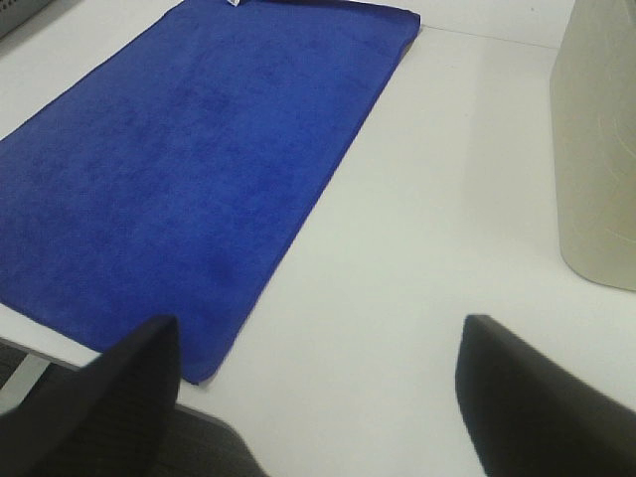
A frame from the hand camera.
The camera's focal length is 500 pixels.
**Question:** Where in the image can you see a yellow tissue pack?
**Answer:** no yellow tissue pack in this image

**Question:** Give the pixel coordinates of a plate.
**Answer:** not in view

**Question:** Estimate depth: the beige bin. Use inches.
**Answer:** 15.0 inches

